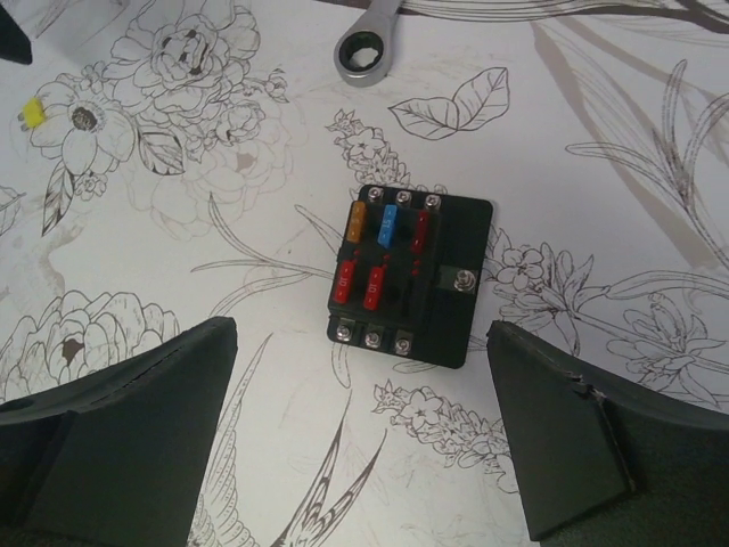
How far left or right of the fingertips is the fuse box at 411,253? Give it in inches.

Around 1 inch right.

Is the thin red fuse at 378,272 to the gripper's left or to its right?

It's right for the thin red fuse at 378,272.

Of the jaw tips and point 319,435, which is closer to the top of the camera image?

The jaw tips are closer to the top edge than point 319,435.

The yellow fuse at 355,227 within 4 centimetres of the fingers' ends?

no

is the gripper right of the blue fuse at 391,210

no

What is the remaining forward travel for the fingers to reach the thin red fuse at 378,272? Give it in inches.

2 inches in the pointing direction.

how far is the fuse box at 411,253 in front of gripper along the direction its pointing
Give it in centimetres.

6 centimetres or so.

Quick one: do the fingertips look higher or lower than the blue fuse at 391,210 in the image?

In the image, the fingertips appear lower than the blue fuse at 391,210.

